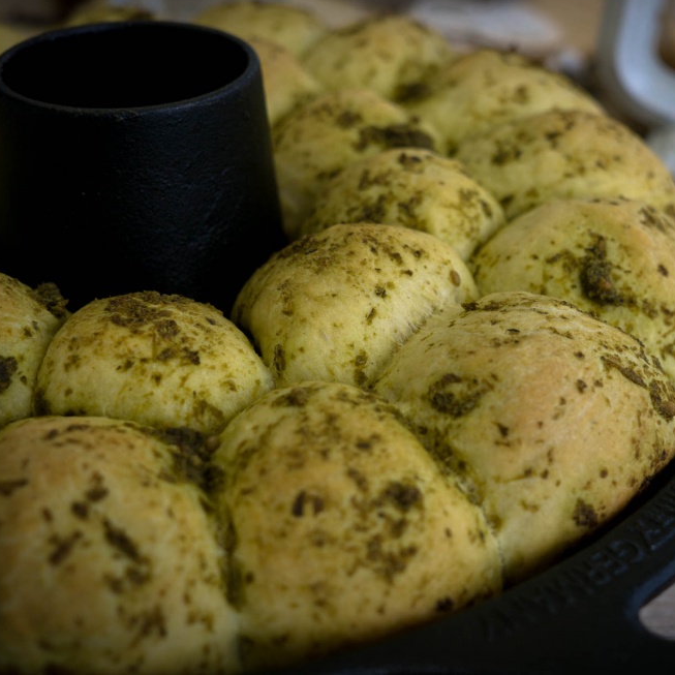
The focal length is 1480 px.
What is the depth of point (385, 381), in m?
0.352
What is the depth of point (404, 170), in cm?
40.9
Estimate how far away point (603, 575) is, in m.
0.316
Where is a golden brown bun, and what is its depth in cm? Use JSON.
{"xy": [538, 416], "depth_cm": 33.3}
